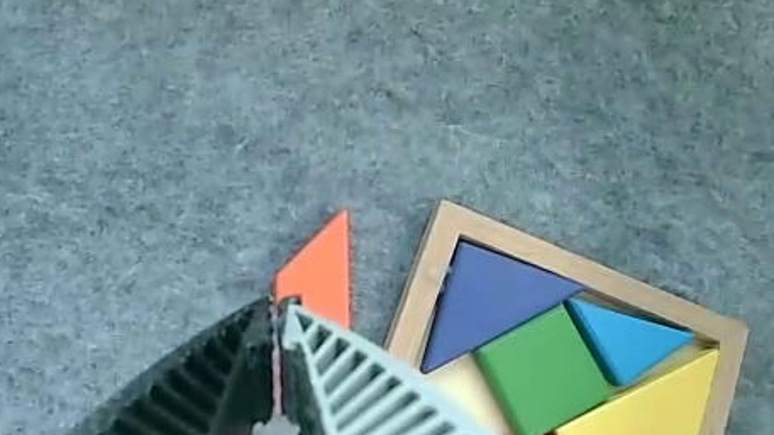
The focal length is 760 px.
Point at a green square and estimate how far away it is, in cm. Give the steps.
Position in the image: (544, 378)
Edges: (516, 327), (567, 421)
Span in the image = √((567 − 516)² + (421 − 327)²) = 107 px
Actual span ≈ 3.5 cm
Distance from the camera = focal length × actual span / span in the image = 760 × 3.5 / 107 = 24.9 cm
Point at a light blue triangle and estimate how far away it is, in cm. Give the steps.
Position in the image: (627, 344)
Edges: (612, 381), (630, 317)
Span in the image = √((630 − 612)² + (381 − 317)²) = 66 px
Actual span ≈ 2.3 cm
Distance from the camera = focal length × actual span / span in the image = 760 × 2.3 / 66 = 26.5 cm
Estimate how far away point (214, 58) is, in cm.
28.0
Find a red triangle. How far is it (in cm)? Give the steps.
Position in the image: (315, 276)
Edges: (283, 269), (349, 269)
Span in the image = 349 − 283 = 66 px
Actual span ≈ 2.3 cm
Distance from the camera = focal length × actual span / span in the image = 760 × 2.3 / 66 = 26.5 cm
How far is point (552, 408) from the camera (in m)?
0.260
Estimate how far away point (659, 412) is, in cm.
26.5
